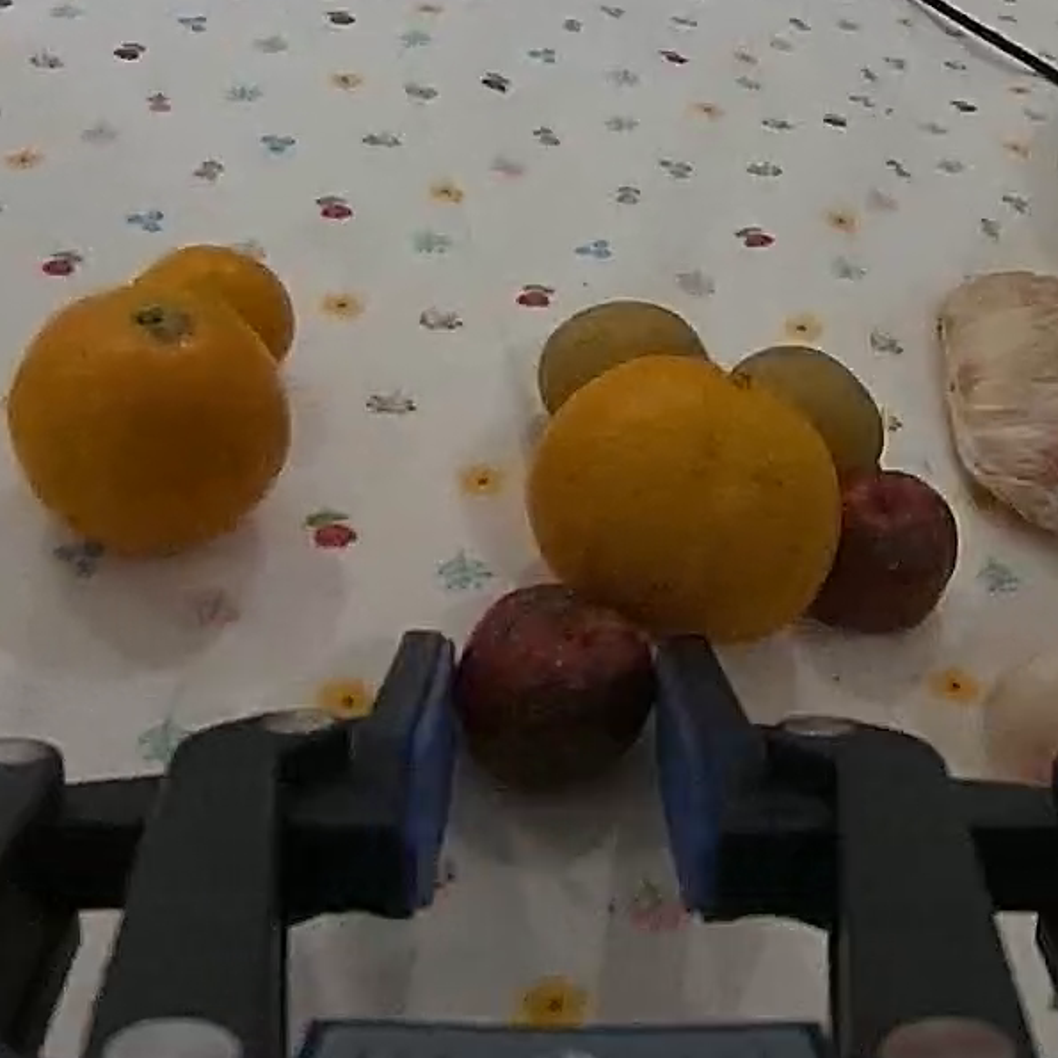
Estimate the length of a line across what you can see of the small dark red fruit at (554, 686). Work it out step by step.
True size: about 2.5 cm
Edge pixels: (502, 787), (595, 608)
Size in the image = sqrt((595 - 502)^2 + (787 - 608)^2) = 202 px
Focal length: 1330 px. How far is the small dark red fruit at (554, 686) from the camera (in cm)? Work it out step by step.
Depth = focal length * true size / size in the image = 1330 * 2.5 / 202 = 16.5 cm
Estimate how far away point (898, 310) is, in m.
0.261
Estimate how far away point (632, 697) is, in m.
0.153
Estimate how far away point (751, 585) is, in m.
0.164
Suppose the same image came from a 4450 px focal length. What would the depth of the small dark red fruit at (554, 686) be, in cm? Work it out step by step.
Depth = focal length * true size / size in the image = 4450 * 2.5 / 202 = 55.1 cm
